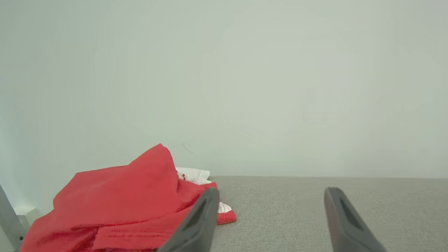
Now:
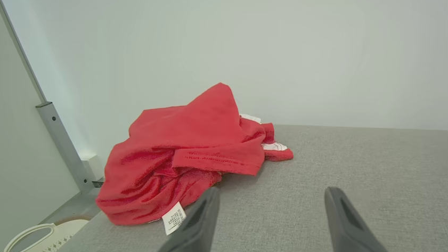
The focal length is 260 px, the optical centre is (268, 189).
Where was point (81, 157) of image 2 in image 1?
[17, 211]
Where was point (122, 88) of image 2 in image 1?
[64, 139]
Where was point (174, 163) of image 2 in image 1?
[95, 244]
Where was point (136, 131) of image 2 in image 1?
[60, 203]
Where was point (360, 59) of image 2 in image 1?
[304, 112]
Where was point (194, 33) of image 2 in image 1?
[141, 87]
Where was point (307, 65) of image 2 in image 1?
[254, 117]
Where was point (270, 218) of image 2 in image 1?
out of view
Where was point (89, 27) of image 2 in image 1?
[29, 79]
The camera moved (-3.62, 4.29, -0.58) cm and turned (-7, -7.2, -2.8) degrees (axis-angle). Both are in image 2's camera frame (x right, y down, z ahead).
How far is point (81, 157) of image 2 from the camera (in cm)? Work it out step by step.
In image 1: (17, 211)
Lens distortion: too large to triangulate
Depth by eye ≈ 87.5 cm
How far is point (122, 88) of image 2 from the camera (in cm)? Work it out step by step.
In image 1: (64, 139)
Lens distortion: too large to triangulate
Depth by eye ≈ 75.3 cm
